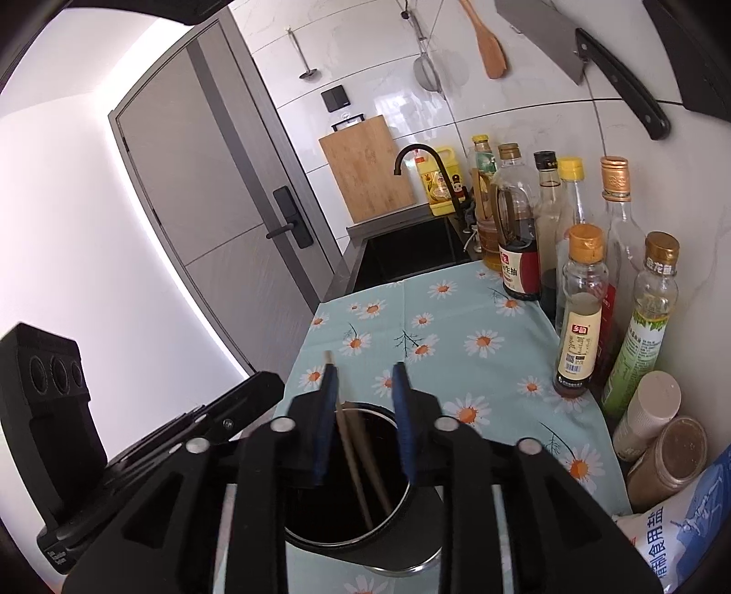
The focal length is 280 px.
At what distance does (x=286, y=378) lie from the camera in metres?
1.68

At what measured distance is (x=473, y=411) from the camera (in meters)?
0.31

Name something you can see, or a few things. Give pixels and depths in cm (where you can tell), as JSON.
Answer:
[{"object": "black sink", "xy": [407, 256], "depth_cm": 103.7}, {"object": "pale chopstick", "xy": [350, 450]}, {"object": "daisy cloth", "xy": [448, 329], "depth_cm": 45.3}, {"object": "blue salt bag", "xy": [685, 535]}, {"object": "dark round utensil holder", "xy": [414, 496], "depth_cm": 11.8}]

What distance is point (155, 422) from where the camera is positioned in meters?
1.02

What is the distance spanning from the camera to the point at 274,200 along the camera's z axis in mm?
1083

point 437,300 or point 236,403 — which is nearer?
point 236,403

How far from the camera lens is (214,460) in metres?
0.07

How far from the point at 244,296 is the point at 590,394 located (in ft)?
4.75

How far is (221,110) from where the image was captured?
0.86 meters

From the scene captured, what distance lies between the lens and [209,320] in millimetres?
1484

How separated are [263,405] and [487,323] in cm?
38.9

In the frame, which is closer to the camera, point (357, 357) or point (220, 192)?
point (357, 357)

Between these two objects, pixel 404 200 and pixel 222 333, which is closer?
pixel 404 200

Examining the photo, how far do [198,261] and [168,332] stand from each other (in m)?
0.42

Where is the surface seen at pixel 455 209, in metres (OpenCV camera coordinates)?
(0.305, -0.307, 0.862)

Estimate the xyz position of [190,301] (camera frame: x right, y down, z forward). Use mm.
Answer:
(-1006, -5, 1414)

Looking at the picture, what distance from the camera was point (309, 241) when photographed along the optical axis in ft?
3.81

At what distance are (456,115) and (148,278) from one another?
1592mm
